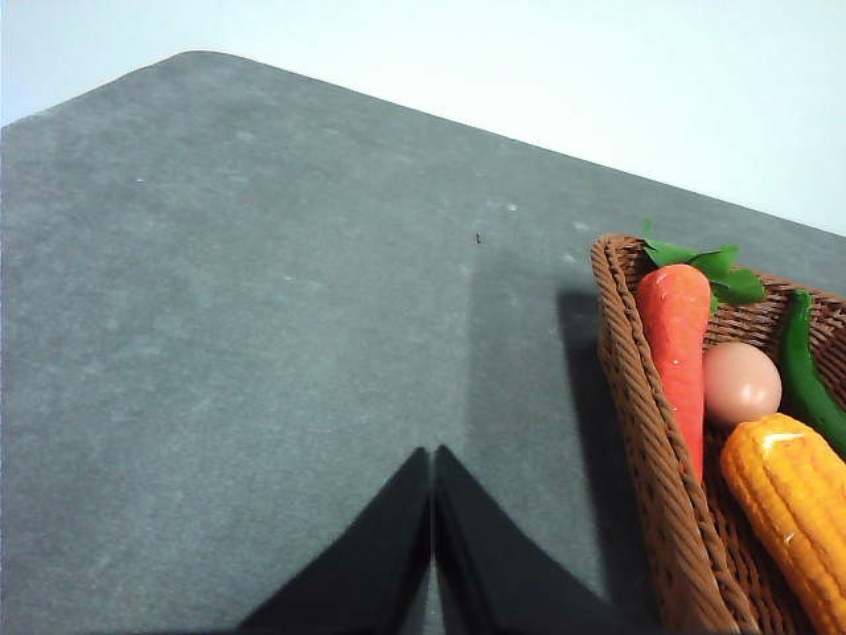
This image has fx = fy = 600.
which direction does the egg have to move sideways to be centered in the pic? left
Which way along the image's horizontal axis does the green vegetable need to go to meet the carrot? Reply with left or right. left
